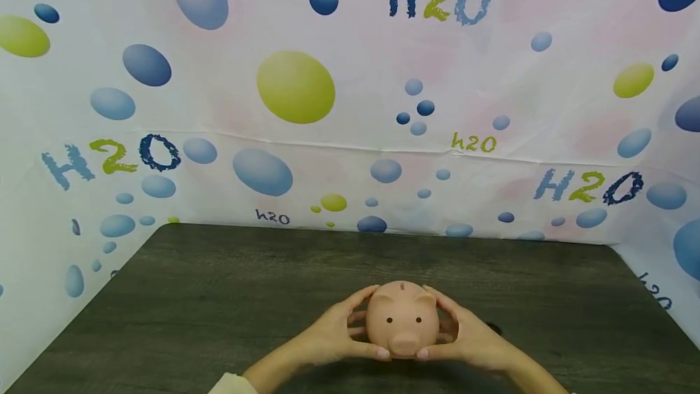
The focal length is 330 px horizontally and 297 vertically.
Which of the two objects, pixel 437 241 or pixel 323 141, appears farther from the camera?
pixel 437 241

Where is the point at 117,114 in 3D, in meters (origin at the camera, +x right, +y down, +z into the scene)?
(-0.400, -0.158, 0.605)

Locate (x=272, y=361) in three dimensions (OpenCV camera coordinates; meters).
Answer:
(-0.086, 0.204, 0.386)

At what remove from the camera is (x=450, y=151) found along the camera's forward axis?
22.74 inches

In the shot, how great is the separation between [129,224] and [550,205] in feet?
2.847

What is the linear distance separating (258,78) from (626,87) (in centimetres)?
57.0

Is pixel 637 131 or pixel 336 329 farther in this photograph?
pixel 637 131

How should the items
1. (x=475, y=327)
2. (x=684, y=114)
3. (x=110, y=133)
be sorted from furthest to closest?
(x=110, y=133) > (x=684, y=114) > (x=475, y=327)

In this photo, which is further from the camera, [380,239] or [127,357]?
[380,239]

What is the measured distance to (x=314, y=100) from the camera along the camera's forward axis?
527 mm

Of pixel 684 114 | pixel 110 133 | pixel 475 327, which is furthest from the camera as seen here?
pixel 110 133

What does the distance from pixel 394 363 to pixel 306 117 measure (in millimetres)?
448

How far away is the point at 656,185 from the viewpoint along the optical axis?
22.22 inches

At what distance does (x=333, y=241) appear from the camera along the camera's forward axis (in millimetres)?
718

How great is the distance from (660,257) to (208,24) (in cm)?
90.3

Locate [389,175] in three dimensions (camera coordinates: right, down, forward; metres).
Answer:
(0.076, -0.045, 0.622)

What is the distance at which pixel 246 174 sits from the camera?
26.66 inches

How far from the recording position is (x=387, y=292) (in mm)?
442

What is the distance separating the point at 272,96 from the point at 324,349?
0.411 meters

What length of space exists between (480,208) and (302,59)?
18.01 inches

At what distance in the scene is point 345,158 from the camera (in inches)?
24.06

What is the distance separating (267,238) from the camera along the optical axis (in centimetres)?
72.8

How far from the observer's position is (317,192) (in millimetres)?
681
